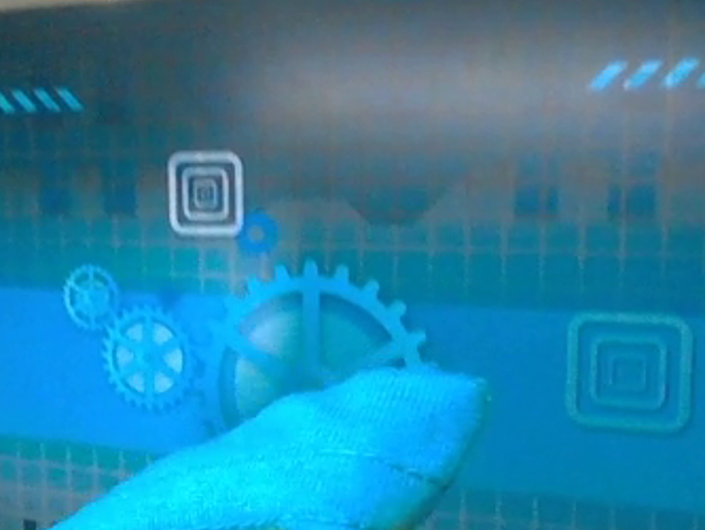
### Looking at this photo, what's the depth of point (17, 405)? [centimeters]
About 103 cm.

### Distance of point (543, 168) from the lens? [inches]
Maybe 32 in.

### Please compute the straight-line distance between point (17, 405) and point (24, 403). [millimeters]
approx 11 mm

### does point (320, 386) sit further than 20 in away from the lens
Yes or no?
yes

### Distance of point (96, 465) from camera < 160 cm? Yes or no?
yes

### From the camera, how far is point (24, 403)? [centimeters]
103 cm or so.

